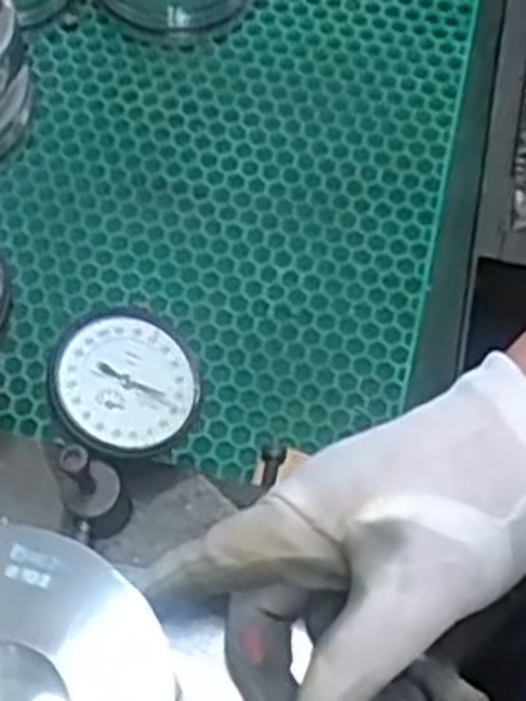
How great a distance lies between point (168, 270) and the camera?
0.601 meters

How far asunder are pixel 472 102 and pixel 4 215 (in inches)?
11.71

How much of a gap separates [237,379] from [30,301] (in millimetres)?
123

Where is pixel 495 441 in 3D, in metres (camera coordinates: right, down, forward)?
(0.066, 0.026, 0.308)

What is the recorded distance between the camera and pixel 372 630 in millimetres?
297

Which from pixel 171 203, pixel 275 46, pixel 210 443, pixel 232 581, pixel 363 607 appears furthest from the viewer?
pixel 275 46

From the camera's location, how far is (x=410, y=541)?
298 millimetres

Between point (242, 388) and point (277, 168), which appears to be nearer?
point (242, 388)

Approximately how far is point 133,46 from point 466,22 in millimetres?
211

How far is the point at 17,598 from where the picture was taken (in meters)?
0.280

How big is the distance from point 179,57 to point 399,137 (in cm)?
14.3

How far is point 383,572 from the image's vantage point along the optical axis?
0.299 metres

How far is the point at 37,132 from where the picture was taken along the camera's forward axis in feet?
2.122

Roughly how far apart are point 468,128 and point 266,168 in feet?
0.446

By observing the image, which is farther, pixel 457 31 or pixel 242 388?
pixel 457 31

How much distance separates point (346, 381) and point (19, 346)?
17.6cm

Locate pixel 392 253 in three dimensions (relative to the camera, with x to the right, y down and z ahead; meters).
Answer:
(0.071, -0.052, 0.615)

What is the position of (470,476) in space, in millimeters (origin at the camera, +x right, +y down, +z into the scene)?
(58, 36, 304)

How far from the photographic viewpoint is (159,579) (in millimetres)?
340

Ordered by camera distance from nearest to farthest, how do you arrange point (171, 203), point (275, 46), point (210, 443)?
point (210, 443) < point (171, 203) < point (275, 46)

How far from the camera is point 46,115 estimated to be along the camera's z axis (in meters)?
0.653

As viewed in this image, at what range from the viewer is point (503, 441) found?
308mm
